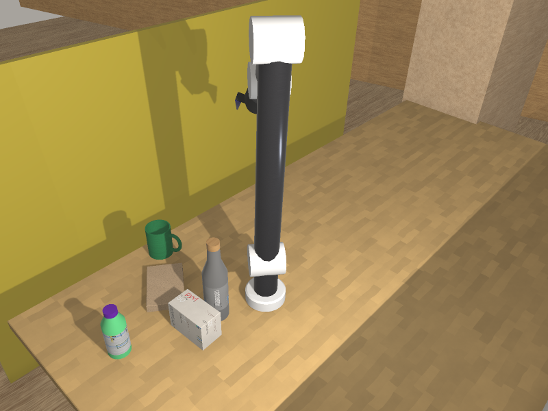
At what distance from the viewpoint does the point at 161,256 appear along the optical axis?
1.362 m

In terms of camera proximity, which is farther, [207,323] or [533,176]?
[533,176]

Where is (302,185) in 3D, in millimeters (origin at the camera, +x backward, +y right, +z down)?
(-1688, 98, -69)

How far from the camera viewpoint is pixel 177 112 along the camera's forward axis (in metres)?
1.766

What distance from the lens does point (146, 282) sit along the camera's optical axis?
1265 mm

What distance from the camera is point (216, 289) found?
1.131 meters

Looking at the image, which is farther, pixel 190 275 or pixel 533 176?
pixel 533 176

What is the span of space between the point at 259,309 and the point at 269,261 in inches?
5.80

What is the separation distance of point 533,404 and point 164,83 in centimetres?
139.4

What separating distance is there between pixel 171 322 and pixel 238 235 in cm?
37.0

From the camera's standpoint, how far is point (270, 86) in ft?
2.817

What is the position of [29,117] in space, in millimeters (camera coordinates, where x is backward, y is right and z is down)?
(-1375, -684, -246)

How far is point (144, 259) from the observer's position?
1365 mm

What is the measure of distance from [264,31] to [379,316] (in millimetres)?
759

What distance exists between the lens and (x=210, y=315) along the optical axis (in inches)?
43.71

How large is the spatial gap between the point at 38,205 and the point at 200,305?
2.331ft

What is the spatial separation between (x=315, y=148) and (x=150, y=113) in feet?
3.572

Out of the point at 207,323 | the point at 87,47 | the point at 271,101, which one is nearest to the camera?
the point at 271,101

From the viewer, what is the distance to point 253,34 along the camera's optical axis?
2.610 feet

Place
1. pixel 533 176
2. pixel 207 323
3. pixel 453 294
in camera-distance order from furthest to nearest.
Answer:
pixel 533 176
pixel 453 294
pixel 207 323

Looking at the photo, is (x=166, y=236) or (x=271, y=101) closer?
(x=271, y=101)

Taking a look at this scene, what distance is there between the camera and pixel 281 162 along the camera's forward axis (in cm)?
97.5

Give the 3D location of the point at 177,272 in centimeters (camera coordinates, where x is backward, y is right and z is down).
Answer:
(-129.8, -25.4, 17.7)
